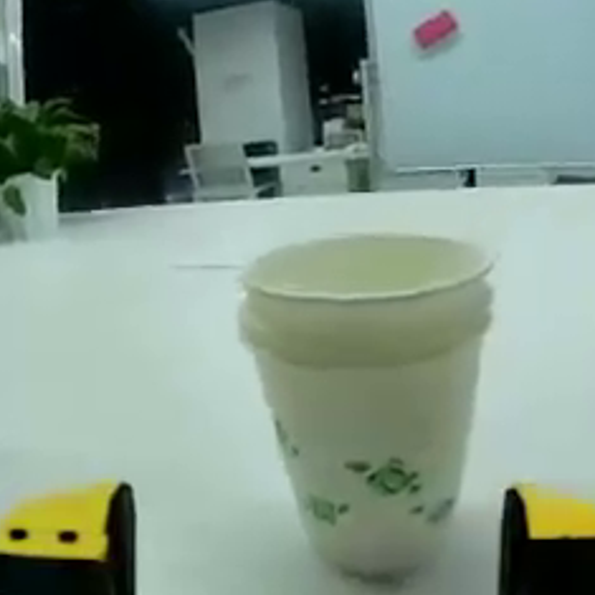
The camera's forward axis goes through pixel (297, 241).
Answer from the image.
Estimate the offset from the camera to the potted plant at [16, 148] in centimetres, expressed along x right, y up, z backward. (-61.4, 18.0, -95.6)
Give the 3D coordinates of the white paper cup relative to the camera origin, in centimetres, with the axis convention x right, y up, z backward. (1.1, -2.0, -11.9)
